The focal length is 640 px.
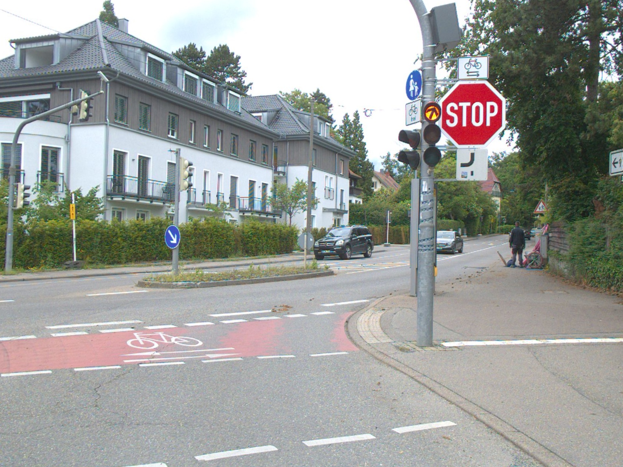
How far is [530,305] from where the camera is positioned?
43.0ft

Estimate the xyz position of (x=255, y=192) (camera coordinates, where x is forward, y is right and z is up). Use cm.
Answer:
(5139, -446, 312)

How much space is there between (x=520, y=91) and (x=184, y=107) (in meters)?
27.1

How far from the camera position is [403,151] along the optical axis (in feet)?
29.7

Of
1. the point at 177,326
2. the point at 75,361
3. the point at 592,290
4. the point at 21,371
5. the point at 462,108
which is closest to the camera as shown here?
the point at 21,371

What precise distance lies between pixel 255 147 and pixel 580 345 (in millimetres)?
44154

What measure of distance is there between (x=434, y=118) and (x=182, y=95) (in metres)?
34.7

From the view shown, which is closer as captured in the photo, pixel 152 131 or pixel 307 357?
pixel 307 357

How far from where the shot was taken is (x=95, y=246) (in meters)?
28.1

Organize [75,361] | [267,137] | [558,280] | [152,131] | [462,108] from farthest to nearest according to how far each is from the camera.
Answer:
[267,137]
[152,131]
[558,280]
[462,108]
[75,361]

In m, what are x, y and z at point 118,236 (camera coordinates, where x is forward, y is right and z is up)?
(28.98, -8.65, -0.15)

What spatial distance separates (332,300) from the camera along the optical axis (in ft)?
47.3

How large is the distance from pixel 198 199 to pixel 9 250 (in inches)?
789

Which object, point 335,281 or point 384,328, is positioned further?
point 335,281

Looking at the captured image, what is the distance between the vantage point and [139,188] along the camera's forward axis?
3811cm

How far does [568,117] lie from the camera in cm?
1809

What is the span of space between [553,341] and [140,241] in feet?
77.1

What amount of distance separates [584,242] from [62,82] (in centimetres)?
2973

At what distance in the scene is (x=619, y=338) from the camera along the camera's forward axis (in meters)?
9.53

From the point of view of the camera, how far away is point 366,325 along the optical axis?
1085cm

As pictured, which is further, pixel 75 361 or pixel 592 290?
pixel 592 290

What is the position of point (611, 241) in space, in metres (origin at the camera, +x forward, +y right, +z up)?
(15.91, 7.44, -0.19)

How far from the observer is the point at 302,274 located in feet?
67.0
